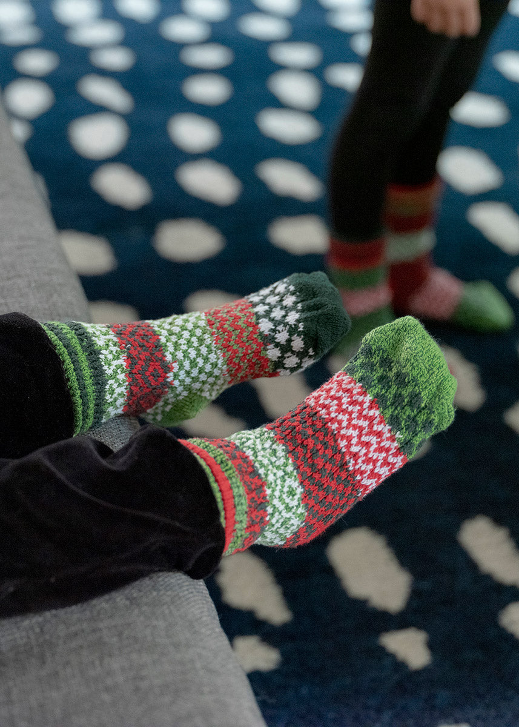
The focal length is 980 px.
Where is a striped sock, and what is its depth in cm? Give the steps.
Pixel: (194, 351)
Opposite edges: (68, 386), (344, 314)
Size in the image = √((344 − 68)² + (386 − 314)²) = 285 px
True size ≈ 21.0 cm
Distance from the camera = focal length × true size / size in the image = 980 × 21.0 / 285 = 72.2 cm
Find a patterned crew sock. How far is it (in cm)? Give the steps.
Pixel: (330, 440)
Opposite edges: (224, 523), (442, 357)
Size in the image = √((442 − 224)² + (523 − 357)²) = 274 px
True size ≈ 19.0 cm
Distance from the camera = focal length × true size / size in the image = 980 × 19.0 / 274 = 68.0 cm
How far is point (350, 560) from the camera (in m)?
0.814
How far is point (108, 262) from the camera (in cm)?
104.0
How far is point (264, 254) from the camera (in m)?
1.058
